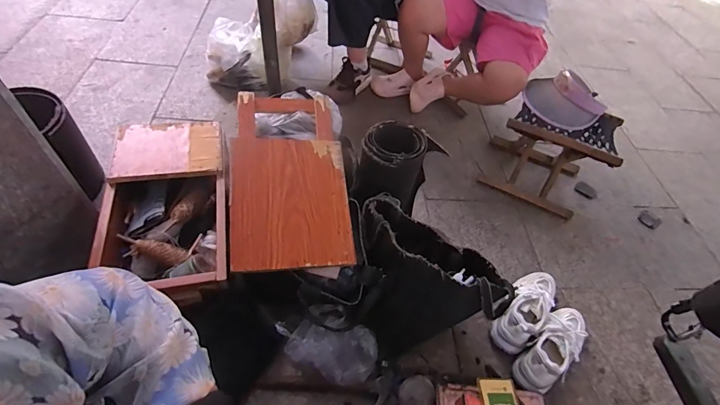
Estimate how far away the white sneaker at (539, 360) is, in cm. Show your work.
Edges: (580, 313), (524, 388)
Physical span across the line of sight ≈ 20.0 cm
Span in the image = sqrt((580 - 524)^2 + (388 - 313)^2) = 94 px
Focal length ≈ 370 px
Depth = focal length * physical span / span in the image = 370 * 20.0 / 94 = 78.7 cm
